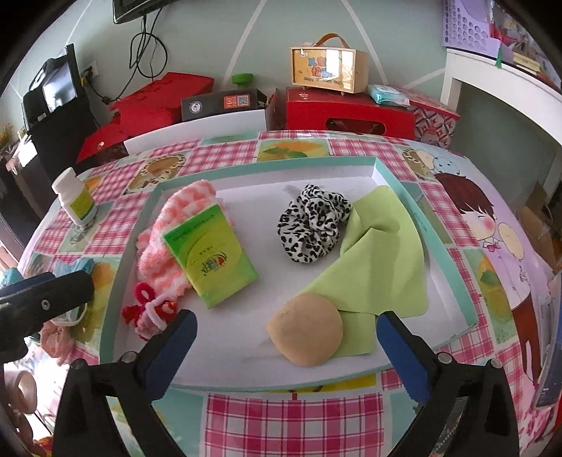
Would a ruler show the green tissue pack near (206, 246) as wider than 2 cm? yes
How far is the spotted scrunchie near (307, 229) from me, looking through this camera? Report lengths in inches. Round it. 7 in
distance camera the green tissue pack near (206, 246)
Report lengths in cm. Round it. 14 cm
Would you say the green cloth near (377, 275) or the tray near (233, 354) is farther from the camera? the green cloth
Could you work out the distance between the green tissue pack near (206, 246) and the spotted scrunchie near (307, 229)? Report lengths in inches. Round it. 3 in
